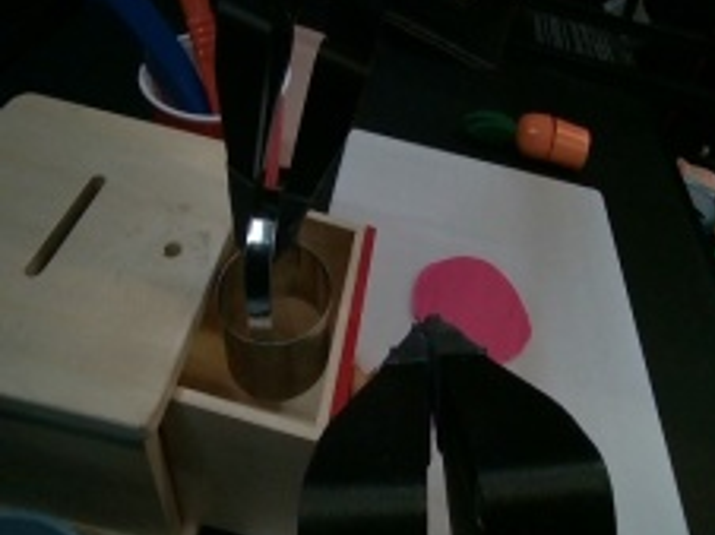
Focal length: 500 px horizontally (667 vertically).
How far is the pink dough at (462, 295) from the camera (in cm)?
32.6
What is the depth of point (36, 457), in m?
0.194
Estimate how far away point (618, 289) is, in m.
0.382
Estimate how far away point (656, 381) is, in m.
0.337
